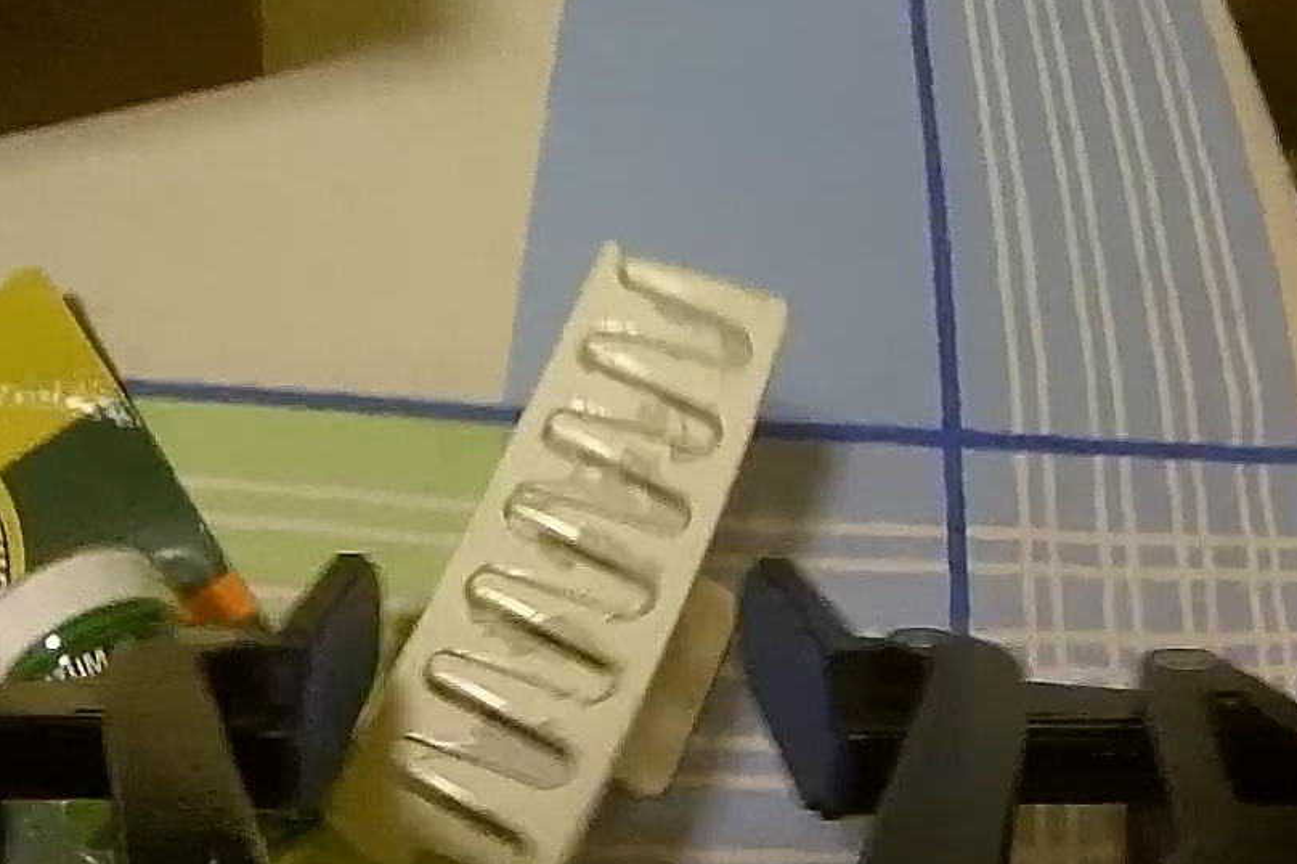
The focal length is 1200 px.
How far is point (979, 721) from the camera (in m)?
0.081
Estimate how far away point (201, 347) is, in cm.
20.1
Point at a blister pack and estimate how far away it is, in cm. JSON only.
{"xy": [597, 585], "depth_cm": 13.8}
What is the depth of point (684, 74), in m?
0.233
